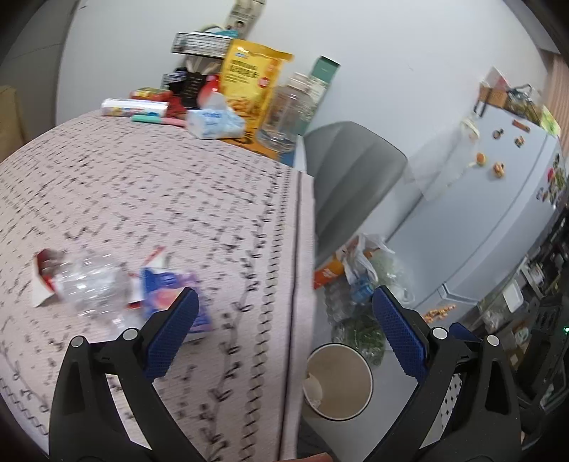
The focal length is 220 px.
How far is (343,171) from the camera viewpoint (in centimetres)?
84.1

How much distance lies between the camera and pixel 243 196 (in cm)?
35.7

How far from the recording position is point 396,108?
803 mm

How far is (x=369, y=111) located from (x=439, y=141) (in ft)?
1.338

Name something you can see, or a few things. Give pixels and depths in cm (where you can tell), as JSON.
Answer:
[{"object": "red-white carton scrap", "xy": [43, 281]}, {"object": "crushed clear plastic bottle", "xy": [89, 284]}, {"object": "round beige trash bin", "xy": [338, 380], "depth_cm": 61.2}, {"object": "white fridge", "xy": [498, 213]}, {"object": "blue-purple wrapper", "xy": [167, 291], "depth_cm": 16.5}]

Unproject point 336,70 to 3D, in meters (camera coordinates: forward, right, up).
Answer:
(0.681, 0.205, 0.622)

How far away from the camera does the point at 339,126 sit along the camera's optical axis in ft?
2.830

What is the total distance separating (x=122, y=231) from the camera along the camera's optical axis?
208mm

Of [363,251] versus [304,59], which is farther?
[363,251]

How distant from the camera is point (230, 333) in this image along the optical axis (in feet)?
0.607

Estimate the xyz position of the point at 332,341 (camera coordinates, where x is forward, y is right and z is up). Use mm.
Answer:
(1014, 253, -596)

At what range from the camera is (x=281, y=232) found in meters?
0.328

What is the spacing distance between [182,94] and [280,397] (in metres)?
0.952

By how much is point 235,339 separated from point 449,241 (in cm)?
99.0

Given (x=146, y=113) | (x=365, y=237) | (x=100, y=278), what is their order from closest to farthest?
(x=100, y=278) < (x=146, y=113) < (x=365, y=237)

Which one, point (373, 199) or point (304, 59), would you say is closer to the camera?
point (373, 199)

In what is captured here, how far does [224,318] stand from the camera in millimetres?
195

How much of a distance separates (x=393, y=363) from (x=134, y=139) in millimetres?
1571
